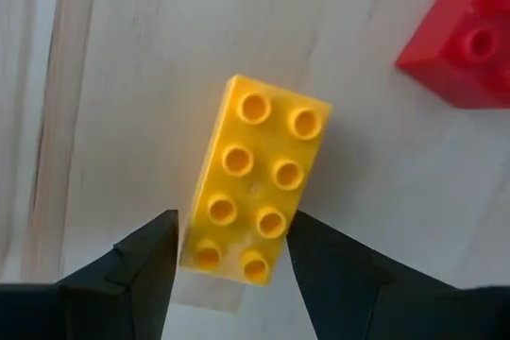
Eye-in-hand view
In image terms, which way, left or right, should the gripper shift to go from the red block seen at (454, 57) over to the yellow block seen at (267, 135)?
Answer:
left
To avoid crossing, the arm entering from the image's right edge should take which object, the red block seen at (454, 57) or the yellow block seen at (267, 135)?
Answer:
the red block
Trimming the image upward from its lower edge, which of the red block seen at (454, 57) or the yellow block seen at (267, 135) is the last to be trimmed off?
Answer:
the red block
